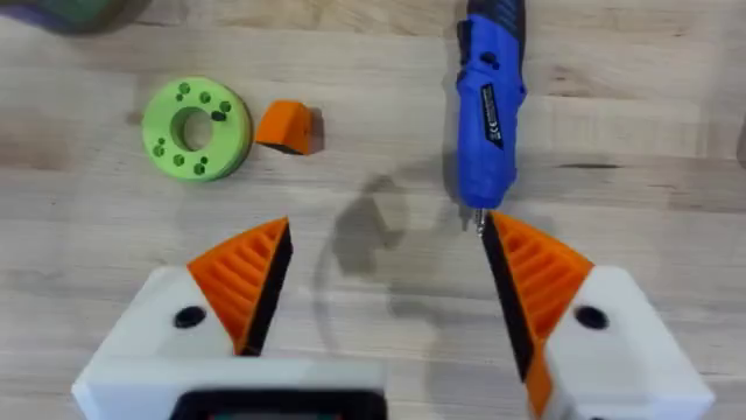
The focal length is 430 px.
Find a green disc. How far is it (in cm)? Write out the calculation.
Position in the image: (190, 95)
Endpoints: (142, 129), (250, 129)
Size in the image = 250 − 142 = 108 px
True size ≈ 9.1 cm
Distance from the camera = focal length × true size ÷ size in the image = 430 × 9.1 ÷ 108 = 36.2 cm
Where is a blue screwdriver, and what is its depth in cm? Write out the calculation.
Position in the image: (491, 86)
Endpoints: (459, 117), (516, 117)
Size in the image = 516 − 459 = 57 px
True size ≈ 4.4 cm
Distance from the camera = focal length × true size ÷ size in the image = 430 × 4.4 ÷ 57 = 33.2 cm
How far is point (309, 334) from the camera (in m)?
0.380
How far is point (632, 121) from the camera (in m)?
0.364
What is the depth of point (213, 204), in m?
0.381
